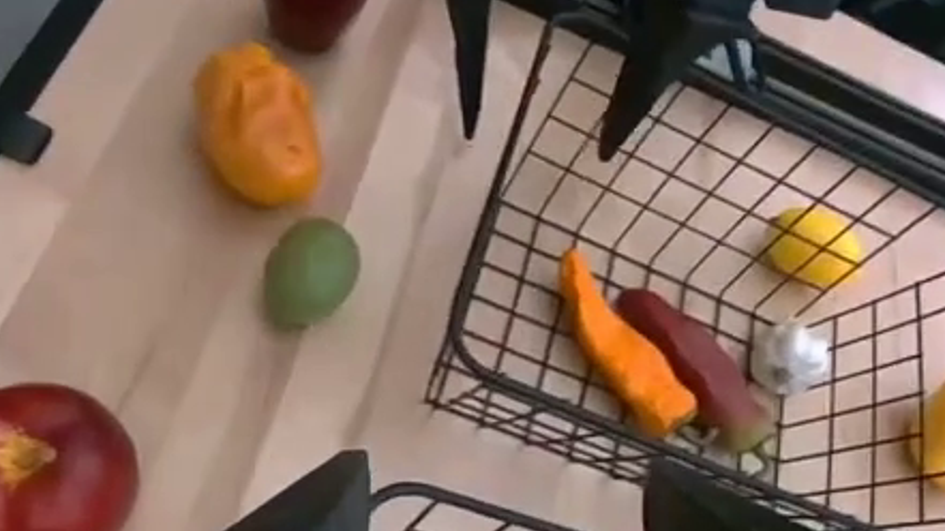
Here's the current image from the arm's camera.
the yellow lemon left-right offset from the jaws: right 0.238 m
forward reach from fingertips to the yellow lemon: 0.379 m
